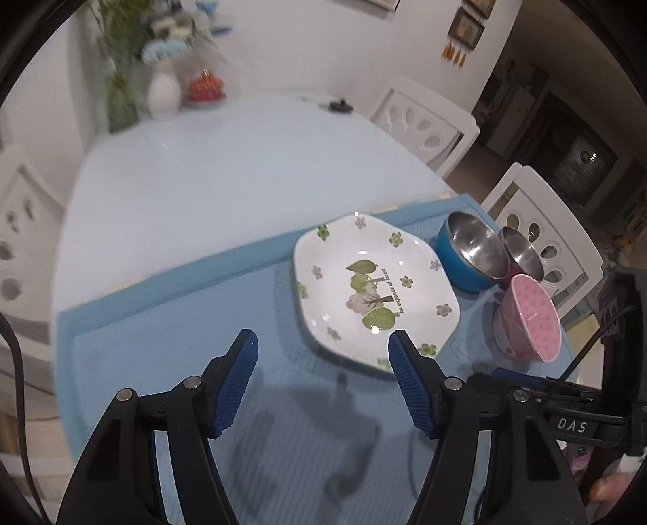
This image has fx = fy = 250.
Question: Estimate the camera's range to the maroon steel bowl seen at 522,252.
Answer: About 31.3cm.

Question: distance from camera to the blue mat seen at 170,347?
Answer: About 17.2cm.

Question: What's the depth of the white floral plate seen at 374,292 in this frame?
Answer: About 24.5cm.

Question: Taking 10cm as the threshold, is the point at 249,306 beyond it from the camera? Answer yes or no.
Answer: Yes.

Question: What is the depth value of the table seen at 227,169?
Answer: About 32.9cm.

Question: From the camera's point of view, which is nearer: the point at 333,380 or the point at 217,441?
Answer: The point at 217,441.

Question: Tell me the distance from the camera to the point at 158,221.
Answer: About 25.1cm.

